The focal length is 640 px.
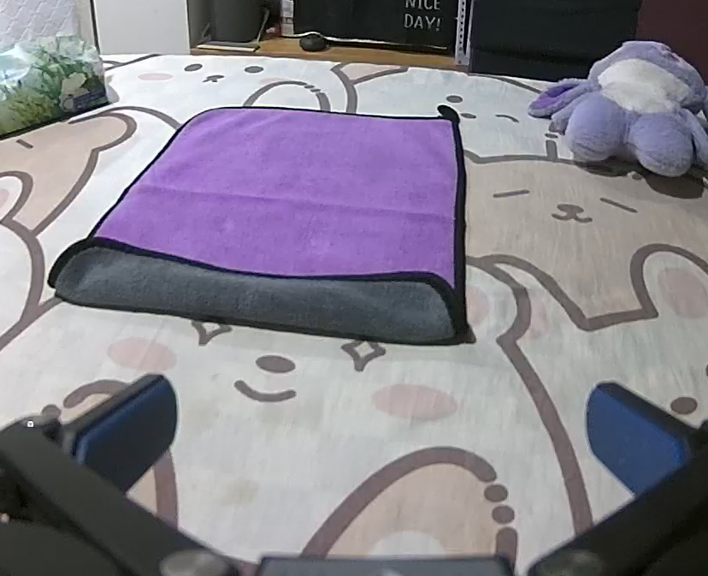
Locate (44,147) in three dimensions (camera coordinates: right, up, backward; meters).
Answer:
(-0.336, 0.145, -0.620)

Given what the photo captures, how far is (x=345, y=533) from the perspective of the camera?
0.304 meters

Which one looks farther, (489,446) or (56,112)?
(56,112)

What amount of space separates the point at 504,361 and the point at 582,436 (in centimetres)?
7.3

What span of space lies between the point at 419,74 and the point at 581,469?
58.3 centimetres

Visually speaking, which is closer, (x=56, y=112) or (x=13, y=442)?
(x=13, y=442)

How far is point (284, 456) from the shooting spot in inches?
13.40

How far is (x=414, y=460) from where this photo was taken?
0.339 meters

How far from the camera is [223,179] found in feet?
1.827

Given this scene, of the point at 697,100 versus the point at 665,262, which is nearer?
the point at 665,262

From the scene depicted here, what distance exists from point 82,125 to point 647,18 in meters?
1.717

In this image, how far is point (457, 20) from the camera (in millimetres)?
2160

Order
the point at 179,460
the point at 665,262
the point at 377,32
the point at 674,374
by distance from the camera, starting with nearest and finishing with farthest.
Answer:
the point at 179,460 < the point at 674,374 < the point at 665,262 < the point at 377,32

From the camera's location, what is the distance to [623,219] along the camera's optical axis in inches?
20.71

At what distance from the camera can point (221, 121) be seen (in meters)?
0.649

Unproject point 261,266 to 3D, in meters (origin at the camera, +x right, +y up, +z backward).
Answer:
(-0.068, 0.015, -0.462)

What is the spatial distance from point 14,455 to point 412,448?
0.939 feet

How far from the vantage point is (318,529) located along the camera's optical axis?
12.00 inches

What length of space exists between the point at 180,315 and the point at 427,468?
0.198 meters

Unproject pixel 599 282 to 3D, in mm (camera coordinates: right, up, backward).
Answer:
(185, 2, -457)

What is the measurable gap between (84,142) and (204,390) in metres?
0.385

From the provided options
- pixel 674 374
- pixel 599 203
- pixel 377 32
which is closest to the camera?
pixel 674 374

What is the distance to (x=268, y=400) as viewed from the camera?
37.2 centimetres
